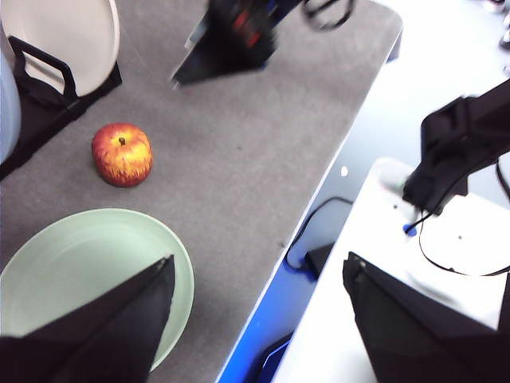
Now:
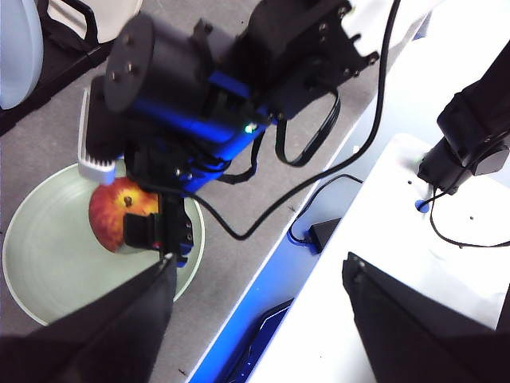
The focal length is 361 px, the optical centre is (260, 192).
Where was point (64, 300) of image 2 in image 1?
hidden
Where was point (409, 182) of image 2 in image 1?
[395, 206]
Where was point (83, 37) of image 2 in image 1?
[61, 92]
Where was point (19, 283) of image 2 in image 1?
hidden
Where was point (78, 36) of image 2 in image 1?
[57, 91]
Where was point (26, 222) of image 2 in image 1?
[12, 284]
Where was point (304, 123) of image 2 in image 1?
[286, 157]
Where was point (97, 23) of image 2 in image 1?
[74, 78]
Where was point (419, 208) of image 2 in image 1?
[407, 231]
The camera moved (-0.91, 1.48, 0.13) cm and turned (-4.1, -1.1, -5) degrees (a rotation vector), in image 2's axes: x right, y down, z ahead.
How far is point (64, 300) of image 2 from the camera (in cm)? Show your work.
Same point in image 1: hidden, so can't triangulate
Depth ≈ 37.2 cm
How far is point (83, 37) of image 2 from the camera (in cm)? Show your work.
Same point in image 1: (61, 92)
Lens distortion: small
Without the rotation = (61, 92) rotated by (4.1, 1.1, 5) degrees = (76, 48)
Parallax in y = 48 − 37 = 11 px
Pixels from centre = 48 − 192 = -144 px
Depth = (focal length × move down − pixels from centre × move ahead) / parallax = (361 × 1.48 − (-144) × 0.13) / 11 = (534.28 − (-18.72)) / 11 = 553 / 11 = 50.3 cm
